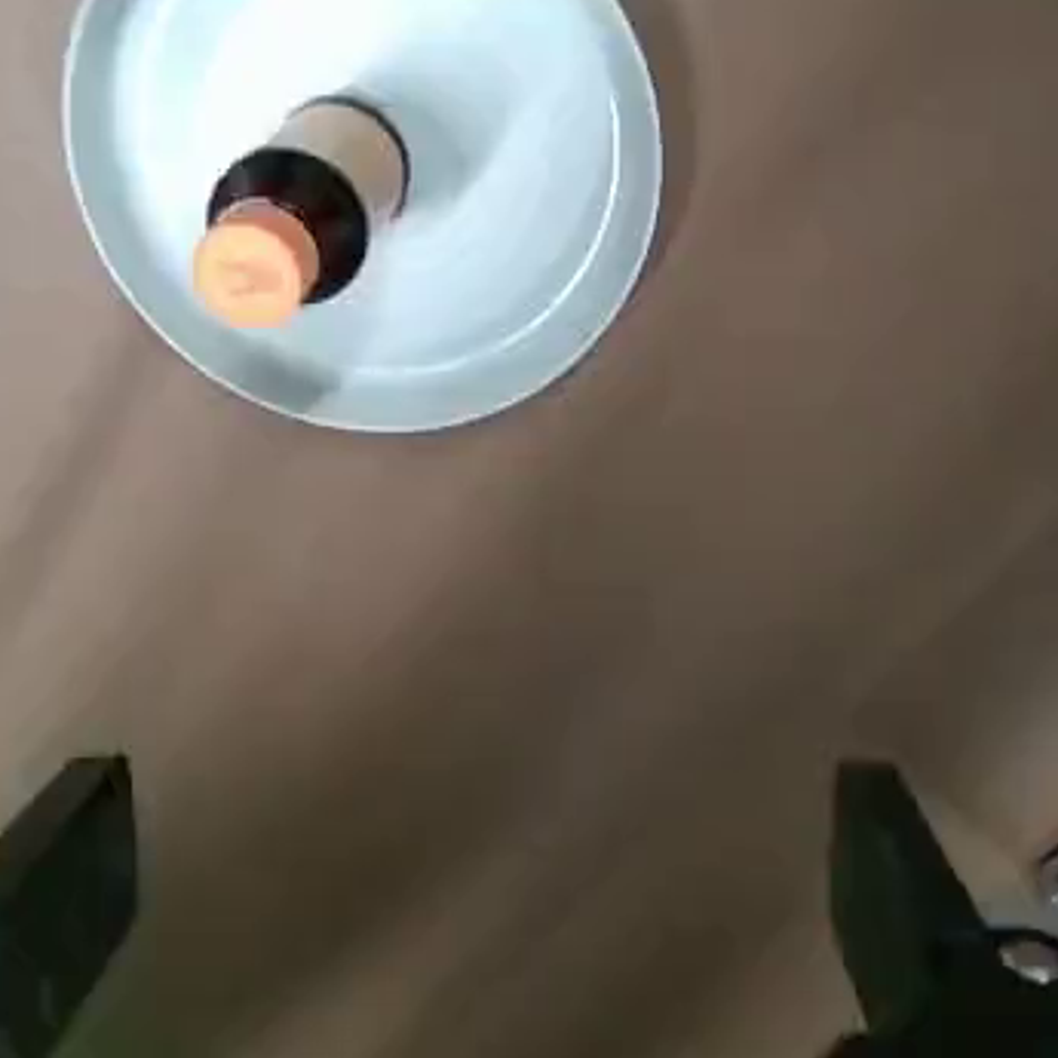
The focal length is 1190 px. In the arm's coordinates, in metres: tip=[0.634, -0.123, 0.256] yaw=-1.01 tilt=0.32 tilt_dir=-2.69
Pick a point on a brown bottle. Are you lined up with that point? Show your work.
Brown bottle: at (283, 222)
Where the gripper would land: (569, 215)
Offset right in the image ≈ -0.067 m
Offset up in the image ≈ 0.025 m
Image right, in the arm's axes = (cos(yaw), sin(yaw)) = (cos(-1.01), sin(-1.01)) = (0.532, -0.847)
Image up, in the arm's axes = (-sin(yaw), cos(yaw)) = (0.847, 0.532)
Move = offset right * image right + offset up * image up = -0.067 * (0.532, -0.847) + 0.025 * (0.847, 0.532) = (-0.014, 0.070) m
New position = tip + move = (0.634, -0.123) + (-0.014, 0.070) = (0.620, -0.053) m
Length of the move = sqrt((-0.014)^2 + 0.070^2) = 0.071 m
Lined up (within 0.02 m)? 0.071 >= 0.02, so no
